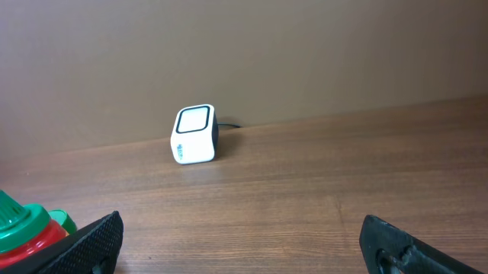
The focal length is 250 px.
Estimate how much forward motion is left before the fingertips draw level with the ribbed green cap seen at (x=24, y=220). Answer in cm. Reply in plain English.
About 12.1cm along the axis.
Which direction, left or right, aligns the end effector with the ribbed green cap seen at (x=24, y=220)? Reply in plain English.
Left, that's it.
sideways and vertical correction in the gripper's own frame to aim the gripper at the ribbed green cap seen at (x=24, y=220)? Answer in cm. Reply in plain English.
Go 22.6cm left and 11.4cm down.
